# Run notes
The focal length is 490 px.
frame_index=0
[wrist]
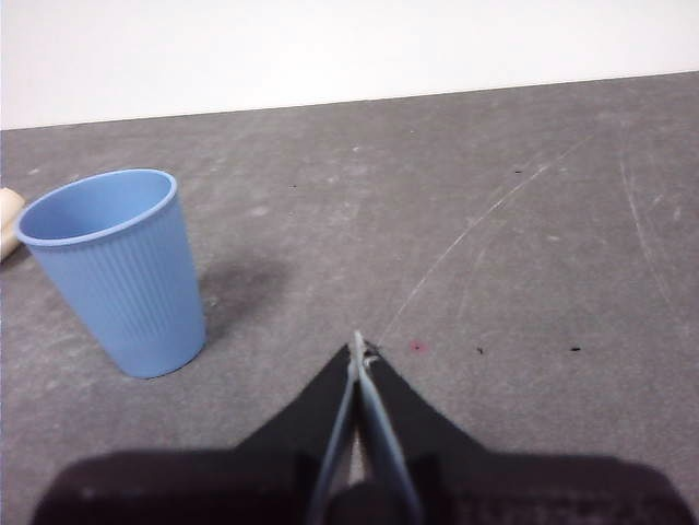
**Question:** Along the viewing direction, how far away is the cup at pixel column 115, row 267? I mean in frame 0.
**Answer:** 24.7 cm

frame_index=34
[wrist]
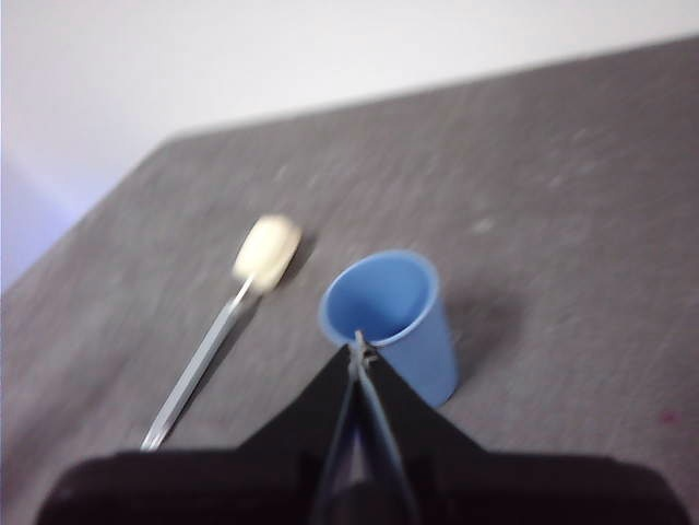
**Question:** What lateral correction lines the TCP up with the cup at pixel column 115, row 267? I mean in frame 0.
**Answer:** left 12.1 cm

